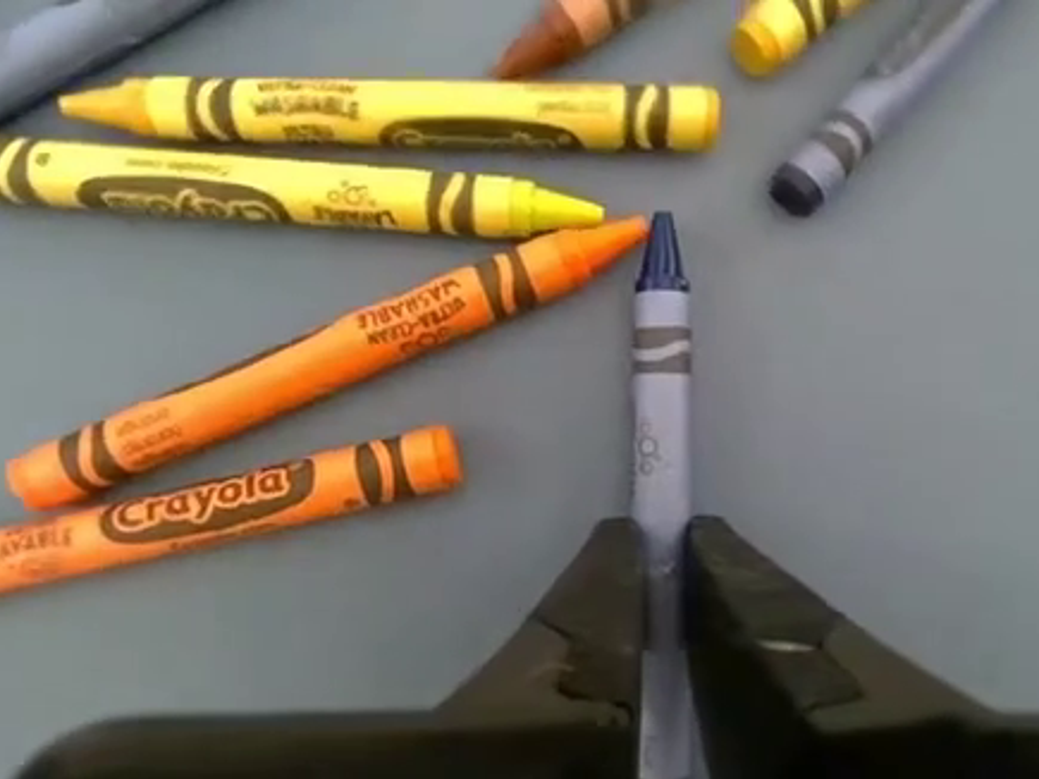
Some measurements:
Q1. If someone named the wrong side of the blue-grey crayon located at (913, 60) for the yellow crayon located at (457, 115) from the camera's view, which side would the error say: right or left?
A1. right

Q2. If a robot asked for the rightmost of the yellow crayon located at (457, 115) and the blue-grey crayon located at (913, 60) picked the yellow crayon located at (457, 115), did it make a mistake?
A2. yes

